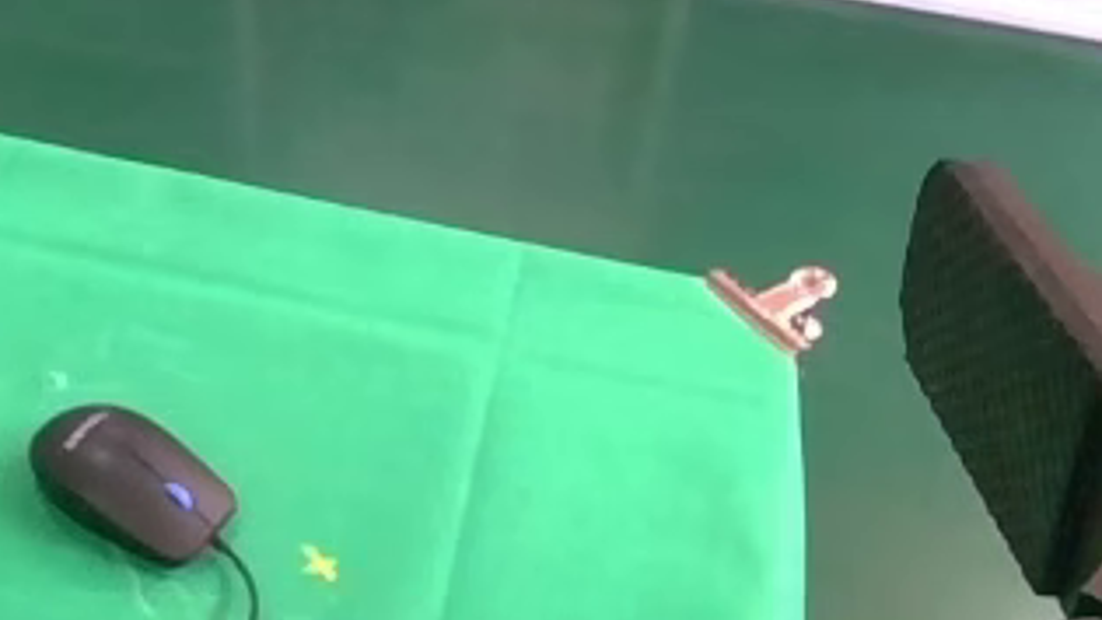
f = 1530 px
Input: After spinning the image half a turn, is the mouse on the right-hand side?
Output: Yes
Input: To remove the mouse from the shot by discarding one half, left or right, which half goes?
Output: Left
